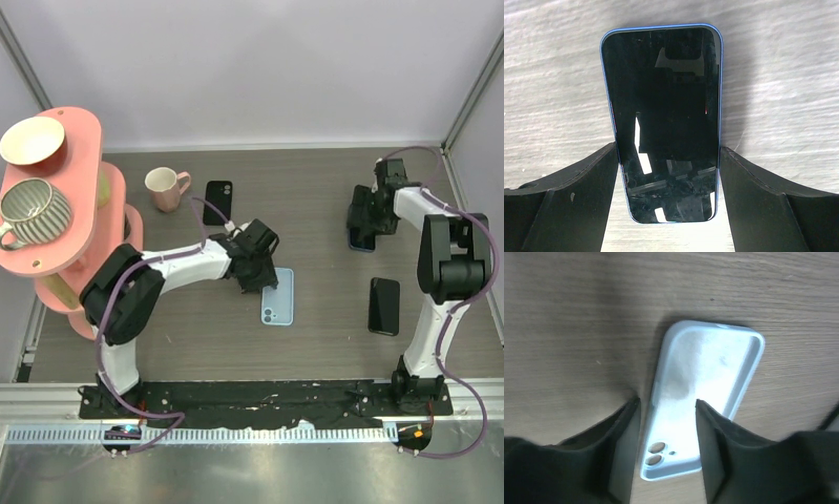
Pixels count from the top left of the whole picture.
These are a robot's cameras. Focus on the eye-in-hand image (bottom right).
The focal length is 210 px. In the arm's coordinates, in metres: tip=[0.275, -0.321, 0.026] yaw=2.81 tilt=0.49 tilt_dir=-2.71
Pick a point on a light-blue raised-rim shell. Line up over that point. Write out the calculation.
Light-blue raised-rim shell: at (706, 365)
Spot straight below the gripper: (664, 398)
Offset right in the picture ≈ 0.030 m
Offset up in the picture ≈ 0.025 m
Picture right, in the arm's axes = (cos(yaw), sin(yaw)) = (cos(2.81), sin(2.81)) = (-0.946, 0.326)
Picture up, in the arm's axes = (-sin(yaw), cos(yaw)) = (-0.326, -0.946)
Move = offset right × picture right + offset up × picture up = 0.030 × (-0.946, 0.326) + 0.025 × (-0.326, -0.946) = (-0.037, -0.014) m
Target = tip + move = (0.275, -0.321) + (-0.037, -0.014) = (0.238, -0.335) m
Distance to move = √((-0.037)² + (-0.014)²) = 0.040 m
Lined up already (within 0.02 m)? 0.040 ≥ 0.02, so no
